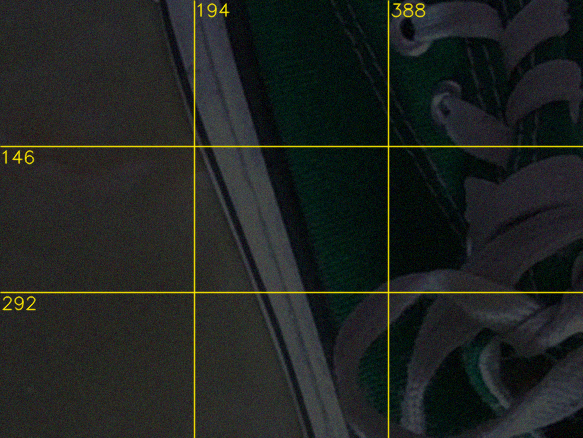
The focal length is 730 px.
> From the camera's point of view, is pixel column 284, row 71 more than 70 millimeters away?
yes
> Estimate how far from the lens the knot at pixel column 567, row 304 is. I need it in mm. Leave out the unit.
102
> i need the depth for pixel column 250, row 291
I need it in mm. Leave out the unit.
150
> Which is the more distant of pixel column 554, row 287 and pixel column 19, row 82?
pixel column 19, row 82
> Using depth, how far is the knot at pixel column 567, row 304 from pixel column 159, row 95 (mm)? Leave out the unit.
90
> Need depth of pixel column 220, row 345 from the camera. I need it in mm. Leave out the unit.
146
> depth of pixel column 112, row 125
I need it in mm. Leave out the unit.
147
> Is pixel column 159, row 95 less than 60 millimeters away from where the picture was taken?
no
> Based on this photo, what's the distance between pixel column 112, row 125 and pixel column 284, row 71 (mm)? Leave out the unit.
38
